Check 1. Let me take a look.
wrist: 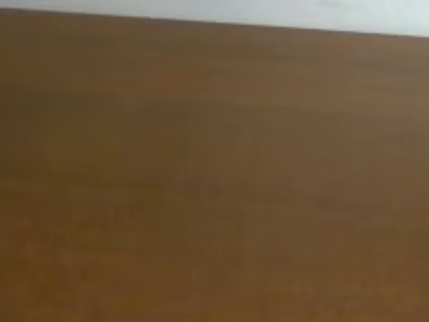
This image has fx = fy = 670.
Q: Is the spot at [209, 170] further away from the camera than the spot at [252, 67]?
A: No.
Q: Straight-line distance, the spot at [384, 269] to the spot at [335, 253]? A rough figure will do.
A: distance from the spot at [384, 269] to the spot at [335, 253] is roughly 28 mm
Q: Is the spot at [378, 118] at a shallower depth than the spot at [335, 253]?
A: No.
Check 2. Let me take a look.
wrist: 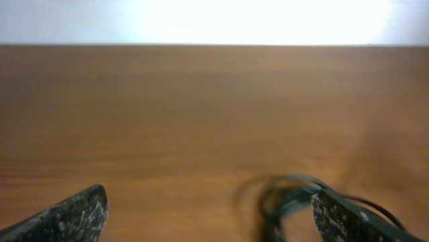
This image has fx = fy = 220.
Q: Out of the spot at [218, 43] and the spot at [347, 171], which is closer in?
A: Of the spot at [347, 171] and the spot at [218, 43], the one nearer the lens is the spot at [347, 171].
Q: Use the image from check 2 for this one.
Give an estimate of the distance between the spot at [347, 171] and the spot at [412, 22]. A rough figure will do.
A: As the crow flies, the spot at [347, 171] to the spot at [412, 22] is 644 mm.
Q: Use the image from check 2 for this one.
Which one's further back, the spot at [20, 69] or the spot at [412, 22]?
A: Out of the spot at [20, 69] and the spot at [412, 22], the one further from the camera is the spot at [412, 22].
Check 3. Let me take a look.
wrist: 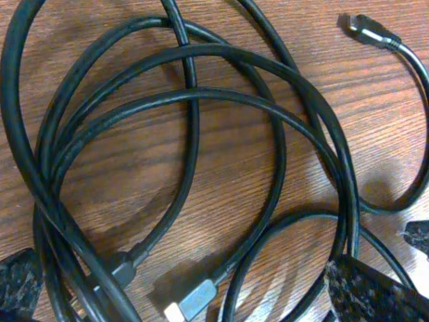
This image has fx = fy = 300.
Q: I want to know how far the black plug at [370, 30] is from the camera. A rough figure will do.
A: The black plug at [370, 30] sits 211 mm from the camera.
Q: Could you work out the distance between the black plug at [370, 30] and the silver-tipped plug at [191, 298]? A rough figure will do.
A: Taking depth into account, the black plug at [370, 30] and the silver-tipped plug at [191, 298] are 204 mm apart.
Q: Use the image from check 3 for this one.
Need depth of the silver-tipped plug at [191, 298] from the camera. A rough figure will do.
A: The silver-tipped plug at [191, 298] is at a depth of 137 mm.
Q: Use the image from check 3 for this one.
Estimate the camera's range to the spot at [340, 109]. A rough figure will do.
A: The photo places the spot at [340, 109] at a depth of 203 mm.
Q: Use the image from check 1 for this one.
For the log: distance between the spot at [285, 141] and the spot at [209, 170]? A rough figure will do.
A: The direct distance between the spot at [285, 141] and the spot at [209, 170] works out to 60 mm.
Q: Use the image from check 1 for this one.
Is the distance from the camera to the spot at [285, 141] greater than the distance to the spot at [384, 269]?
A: Yes.
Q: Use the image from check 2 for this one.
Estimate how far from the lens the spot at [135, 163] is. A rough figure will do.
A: From the look of it, the spot at [135, 163] is 309 mm from the camera.
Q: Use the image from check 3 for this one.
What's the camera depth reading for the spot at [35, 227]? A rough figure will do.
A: The range from the camera to the spot at [35, 227] is 114 mm.
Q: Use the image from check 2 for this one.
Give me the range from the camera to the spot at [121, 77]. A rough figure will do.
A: Along the camera's viewing axis, the spot at [121, 77] is 462 mm out.
